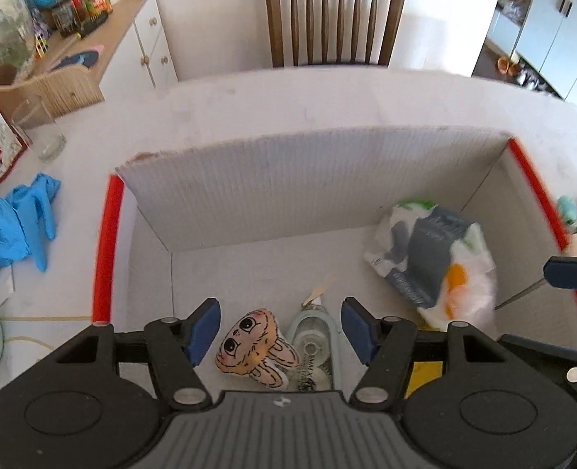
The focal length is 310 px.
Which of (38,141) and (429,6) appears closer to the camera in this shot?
(38,141)

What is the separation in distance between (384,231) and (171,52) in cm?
101.6

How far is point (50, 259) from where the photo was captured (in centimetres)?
25.3

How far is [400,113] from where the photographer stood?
1.145 ft

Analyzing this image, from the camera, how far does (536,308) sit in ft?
0.564

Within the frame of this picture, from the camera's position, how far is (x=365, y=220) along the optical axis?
0.854 feet

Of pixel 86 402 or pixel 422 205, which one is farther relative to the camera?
pixel 422 205

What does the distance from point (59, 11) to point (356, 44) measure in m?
0.936

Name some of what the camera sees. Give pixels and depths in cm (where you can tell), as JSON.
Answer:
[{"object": "red-edged cardboard box", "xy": [284, 185], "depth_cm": 20.8}, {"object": "drinking glass", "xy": [46, 132]}, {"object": "yellow box", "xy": [421, 376]}, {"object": "cartoon-face doll", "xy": [251, 347], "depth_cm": 19.2}, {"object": "white-and-grey plastic bag", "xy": [429, 261], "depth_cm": 19.5}, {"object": "pale green tape dispenser", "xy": [313, 352], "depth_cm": 20.6}]

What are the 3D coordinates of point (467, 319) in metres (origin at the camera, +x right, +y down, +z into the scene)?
(0.108, 0.051, 0.160)

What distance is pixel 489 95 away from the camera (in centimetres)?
38.6

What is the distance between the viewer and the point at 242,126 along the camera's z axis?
0.334 m

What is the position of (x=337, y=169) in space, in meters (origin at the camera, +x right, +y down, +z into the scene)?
(0.032, -0.043, 0.202)

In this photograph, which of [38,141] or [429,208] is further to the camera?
[38,141]

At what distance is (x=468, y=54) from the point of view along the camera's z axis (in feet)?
3.457

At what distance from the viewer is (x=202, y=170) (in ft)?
0.599

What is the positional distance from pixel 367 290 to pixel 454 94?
33.7 centimetres

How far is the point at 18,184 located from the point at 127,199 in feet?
1.025
